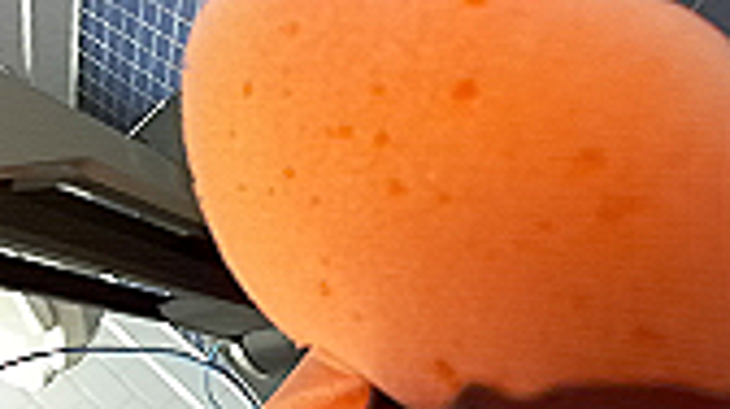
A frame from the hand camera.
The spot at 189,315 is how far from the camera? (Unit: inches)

12.2 inches.

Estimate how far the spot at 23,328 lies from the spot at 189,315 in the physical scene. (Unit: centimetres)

39.1 centimetres.

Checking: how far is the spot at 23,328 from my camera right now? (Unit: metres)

0.519 metres.

